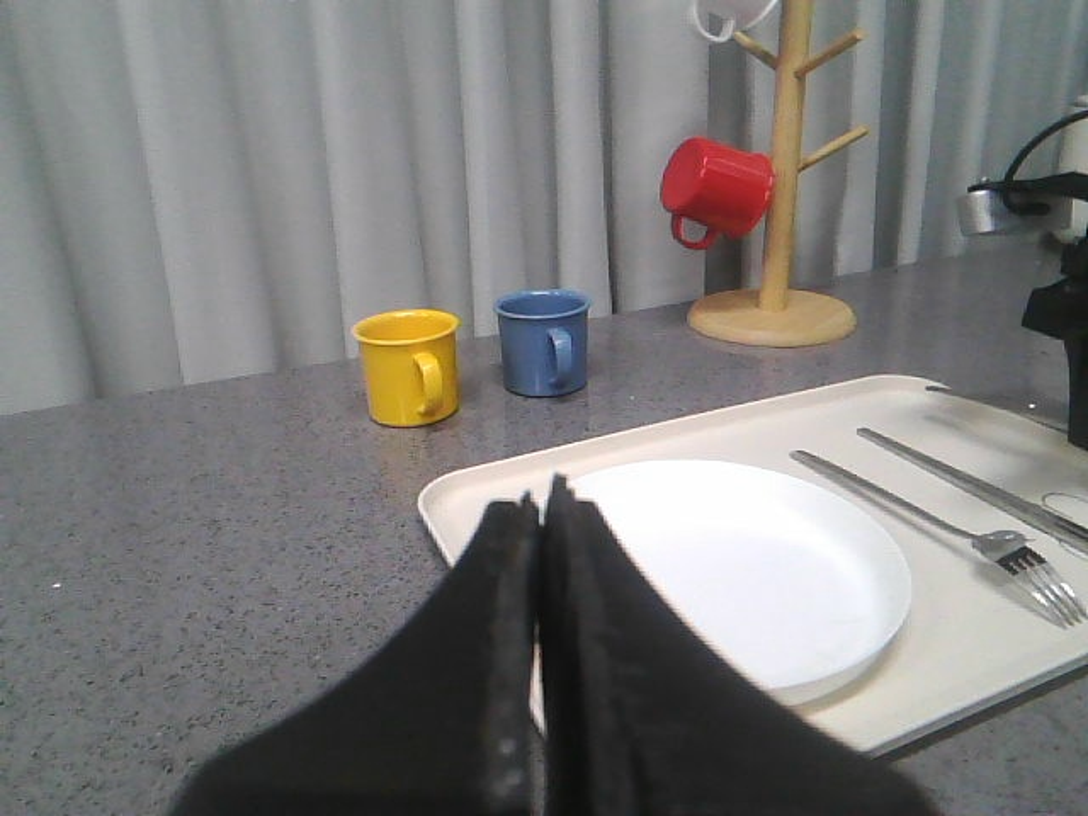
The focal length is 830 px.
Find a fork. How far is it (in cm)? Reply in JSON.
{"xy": [1007, 548], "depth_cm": 41.0}
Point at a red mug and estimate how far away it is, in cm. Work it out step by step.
Pixel: (716, 186)
Opposite edges: (661, 182), (764, 211)
Size in pixels = √((764 - 661)² + (211 - 182)²) = 107 px
Actual size ≈ 9.4 cm
Depth = focal length × actual size / size in pixels = 830 × 9.4 / 107 = 72.9 cm
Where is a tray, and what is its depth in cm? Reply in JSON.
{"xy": [973, 646], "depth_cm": 35.6}
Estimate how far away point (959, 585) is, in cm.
39.6
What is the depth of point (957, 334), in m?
0.739
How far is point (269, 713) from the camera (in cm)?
34.2
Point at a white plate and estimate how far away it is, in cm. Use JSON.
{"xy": [784, 577], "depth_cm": 40.5}
